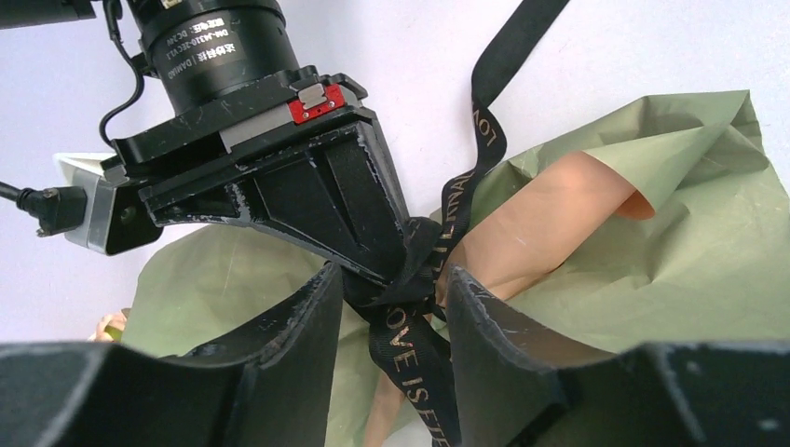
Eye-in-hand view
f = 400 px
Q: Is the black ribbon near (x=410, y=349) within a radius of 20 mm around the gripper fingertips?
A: no
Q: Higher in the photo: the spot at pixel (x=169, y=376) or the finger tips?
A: the finger tips
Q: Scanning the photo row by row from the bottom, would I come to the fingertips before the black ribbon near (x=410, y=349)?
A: no
